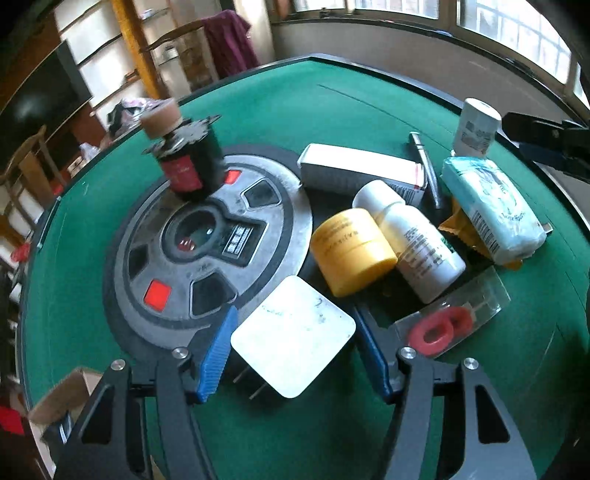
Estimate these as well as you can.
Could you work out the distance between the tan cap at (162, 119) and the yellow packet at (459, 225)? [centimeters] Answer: 21.9
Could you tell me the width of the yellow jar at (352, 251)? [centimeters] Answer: 3.9
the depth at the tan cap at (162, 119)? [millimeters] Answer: 130
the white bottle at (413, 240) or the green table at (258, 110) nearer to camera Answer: white bottle
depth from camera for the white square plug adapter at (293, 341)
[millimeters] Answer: 96
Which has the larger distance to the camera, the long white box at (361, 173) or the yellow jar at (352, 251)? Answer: long white box
